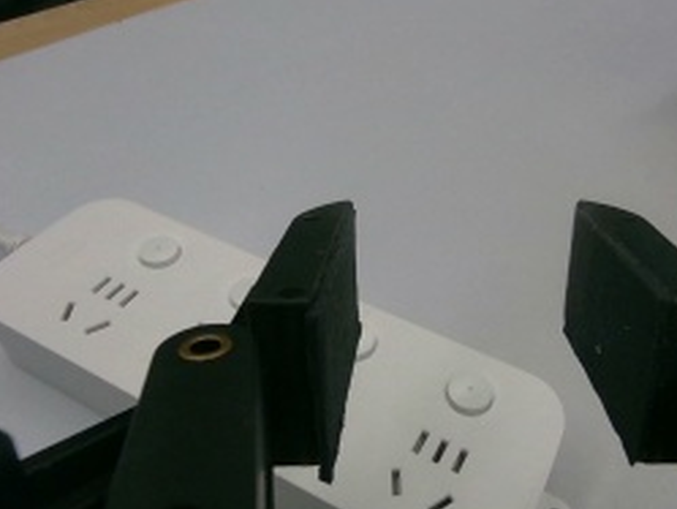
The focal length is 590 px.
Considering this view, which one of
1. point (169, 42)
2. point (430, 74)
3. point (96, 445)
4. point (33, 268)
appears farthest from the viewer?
point (169, 42)

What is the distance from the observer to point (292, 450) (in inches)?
3.50

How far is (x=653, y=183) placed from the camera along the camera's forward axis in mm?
301

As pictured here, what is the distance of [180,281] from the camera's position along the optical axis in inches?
8.73

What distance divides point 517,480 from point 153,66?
345mm

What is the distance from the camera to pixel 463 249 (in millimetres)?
270

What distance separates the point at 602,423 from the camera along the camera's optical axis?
203 millimetres

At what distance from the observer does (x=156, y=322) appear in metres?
0.21

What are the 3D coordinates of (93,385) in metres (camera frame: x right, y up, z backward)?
(-0.078, -0.042, -0.202)

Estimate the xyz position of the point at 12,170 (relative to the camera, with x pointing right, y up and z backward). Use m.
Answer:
(-0.161, 0.042, -0.324)

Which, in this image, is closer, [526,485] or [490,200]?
[526,485]

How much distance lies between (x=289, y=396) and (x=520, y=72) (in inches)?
14.23

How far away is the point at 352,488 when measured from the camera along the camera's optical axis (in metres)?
0.16

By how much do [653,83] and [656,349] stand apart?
371mm

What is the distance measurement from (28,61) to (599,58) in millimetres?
379

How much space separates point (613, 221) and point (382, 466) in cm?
10.2

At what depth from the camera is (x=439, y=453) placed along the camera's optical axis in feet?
0.55

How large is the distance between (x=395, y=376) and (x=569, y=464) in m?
0.07

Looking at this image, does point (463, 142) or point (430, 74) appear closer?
point (463, 142)

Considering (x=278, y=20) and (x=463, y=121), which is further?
(x=278, y=20)

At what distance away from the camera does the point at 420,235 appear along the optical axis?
0.913 feet

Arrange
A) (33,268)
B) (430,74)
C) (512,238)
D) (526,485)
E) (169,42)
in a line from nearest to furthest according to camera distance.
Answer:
1. (526,485)
2. (33,268)
3. (512,238)
4. (430,74)
5. (169,42)

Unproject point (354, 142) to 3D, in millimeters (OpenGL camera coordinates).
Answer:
(11, 62, -335)
